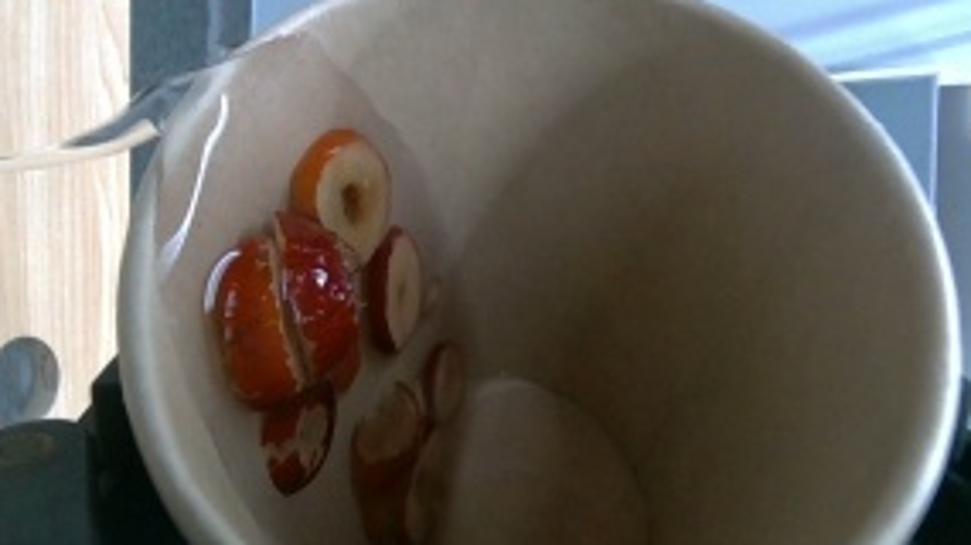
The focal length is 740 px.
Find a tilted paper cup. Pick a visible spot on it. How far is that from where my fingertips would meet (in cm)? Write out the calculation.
Where the fingertips would meet: pixel (489, 294), depth ≈ 11.2 cm
Tilted paper cup: pixel (563, 304), depth ≈ 15.2 cm
Forward = object depth − fingertip depth = 15.2 − 11.2 = 4.0 cm
Right of the fingertips ≈ 1.8 cm
Down from the fingertips ≈ 0.4 cm
Total distance = √(forward² + right² + down²) = √(4.0² + 1.8² + 0.4²) = 4.4 cm
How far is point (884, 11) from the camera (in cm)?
140.0
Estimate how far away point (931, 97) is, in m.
1.647
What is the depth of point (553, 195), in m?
0.132
